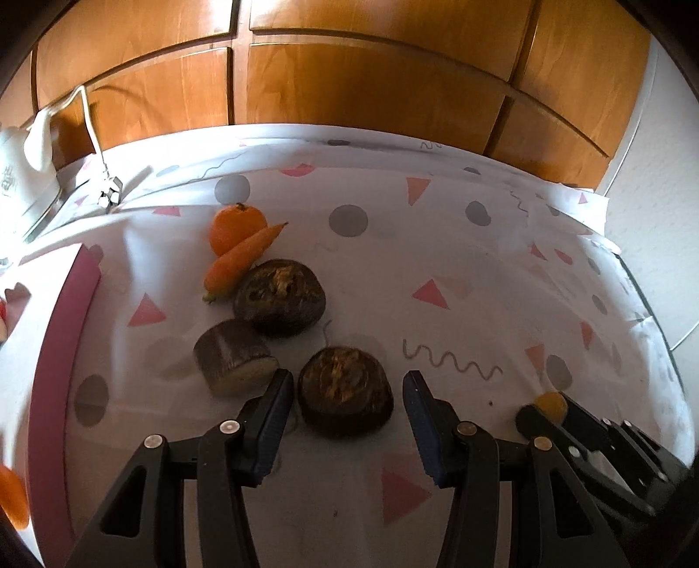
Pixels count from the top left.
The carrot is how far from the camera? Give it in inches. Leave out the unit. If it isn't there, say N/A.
5.3
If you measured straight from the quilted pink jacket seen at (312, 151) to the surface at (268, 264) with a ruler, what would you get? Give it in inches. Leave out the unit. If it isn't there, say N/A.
N/A
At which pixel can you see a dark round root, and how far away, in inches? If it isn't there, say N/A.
(345, 398), 4.0 inches
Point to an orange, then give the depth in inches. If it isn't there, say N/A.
(236, 225), 5.6 inches
